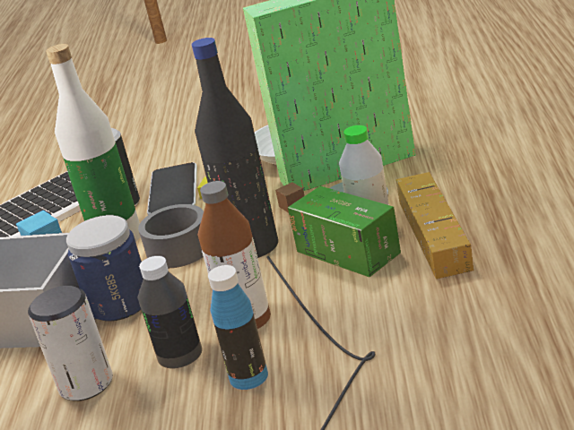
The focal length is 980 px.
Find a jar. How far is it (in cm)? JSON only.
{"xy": [107, 266], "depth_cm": 122.2}
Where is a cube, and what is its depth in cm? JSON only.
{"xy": [289, 195], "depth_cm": 141.5}
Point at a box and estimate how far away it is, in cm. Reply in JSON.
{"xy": [329, 82], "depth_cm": 141.6}
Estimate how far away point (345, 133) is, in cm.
128.4
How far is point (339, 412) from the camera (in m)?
1.03
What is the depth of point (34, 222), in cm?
145.2
